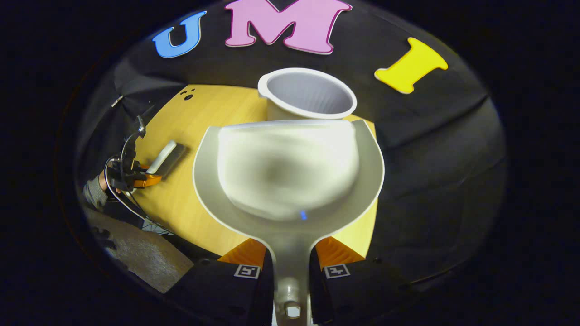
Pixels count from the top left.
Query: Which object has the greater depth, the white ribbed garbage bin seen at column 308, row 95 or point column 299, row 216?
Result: The white ribbed garbage bin seen at column 308, row 95.
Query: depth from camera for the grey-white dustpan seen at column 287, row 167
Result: 17.7 cm.
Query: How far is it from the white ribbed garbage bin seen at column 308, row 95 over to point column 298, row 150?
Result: 34.3 cm.
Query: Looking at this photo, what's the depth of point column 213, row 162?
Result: 16.9 cm.
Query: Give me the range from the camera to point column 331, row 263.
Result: 7.7 cm.
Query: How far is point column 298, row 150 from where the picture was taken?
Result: 17.8 cm.
